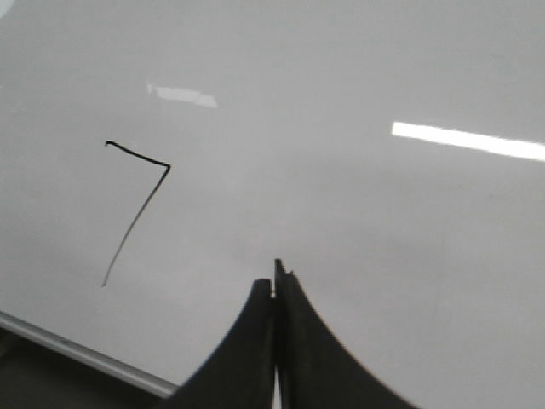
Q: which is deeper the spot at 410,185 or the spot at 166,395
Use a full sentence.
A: Of the spot at 410,185 and the spot at 166,395, the more distant from the viewpoint is the spot at 166,395.
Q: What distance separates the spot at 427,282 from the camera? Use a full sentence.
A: In camera coordinates, the spot at 427,282 has a depth of 0.341 metres.
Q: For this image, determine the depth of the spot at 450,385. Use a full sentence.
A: Seen from the camera, the spot at 450,385 lies at a depth of 0.345 metres.
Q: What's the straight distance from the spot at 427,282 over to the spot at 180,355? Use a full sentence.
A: Measured point to point, the spot at 427,282 and the spot at 180,355 are 0.255 metres apart.
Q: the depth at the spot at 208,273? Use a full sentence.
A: In camera coordinates, the spot at 208,273 has a depth of 0.412 metres.
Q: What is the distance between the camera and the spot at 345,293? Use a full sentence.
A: Seen from the camera, the spot at 345,293 lies at a depth of 0.365 metres.
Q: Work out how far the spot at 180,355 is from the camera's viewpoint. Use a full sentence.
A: Looking through the camera, the spot at 180,355 is about 0.432 metres away.
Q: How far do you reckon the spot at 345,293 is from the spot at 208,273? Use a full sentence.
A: The distance separating the spot at 345,293 and the spot at 208,273 is roughly 0.135 metres.
